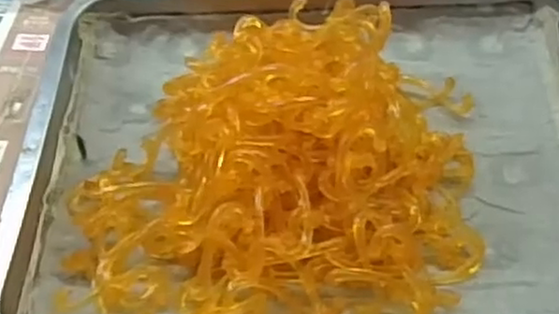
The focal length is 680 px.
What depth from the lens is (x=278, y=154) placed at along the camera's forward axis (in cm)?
37.0

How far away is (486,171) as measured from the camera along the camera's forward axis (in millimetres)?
408

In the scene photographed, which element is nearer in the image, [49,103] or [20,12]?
[49,103]

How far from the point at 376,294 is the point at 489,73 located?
179mm

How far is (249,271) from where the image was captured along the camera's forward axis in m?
0.347

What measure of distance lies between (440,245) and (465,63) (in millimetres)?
142

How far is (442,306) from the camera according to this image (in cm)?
35.7

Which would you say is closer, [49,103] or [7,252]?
[7,252]

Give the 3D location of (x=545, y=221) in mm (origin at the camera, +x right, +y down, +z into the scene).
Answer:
(154, 37, 383)

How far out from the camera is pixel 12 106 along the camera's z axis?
1.510 ft

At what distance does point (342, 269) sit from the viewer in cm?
34.9

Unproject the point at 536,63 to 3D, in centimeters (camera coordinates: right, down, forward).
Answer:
(17.3, -6.3, 44.3)

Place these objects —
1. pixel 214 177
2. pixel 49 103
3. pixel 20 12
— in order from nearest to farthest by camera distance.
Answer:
pixel 214 177, pixel 49 103, pixel 20 12

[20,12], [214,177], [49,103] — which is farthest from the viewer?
[20,12]

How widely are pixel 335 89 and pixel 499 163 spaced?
5.51 inches

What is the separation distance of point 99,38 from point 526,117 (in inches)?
11.33

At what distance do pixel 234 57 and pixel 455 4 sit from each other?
0.577 ft

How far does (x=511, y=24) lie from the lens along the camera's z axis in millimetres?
461

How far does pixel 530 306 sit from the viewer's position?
0.355 meters

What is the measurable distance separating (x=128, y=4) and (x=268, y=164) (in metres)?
0.171

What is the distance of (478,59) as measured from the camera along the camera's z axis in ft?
1.485

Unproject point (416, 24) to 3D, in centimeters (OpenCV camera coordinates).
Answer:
(9.6, -9.3, 46.8)
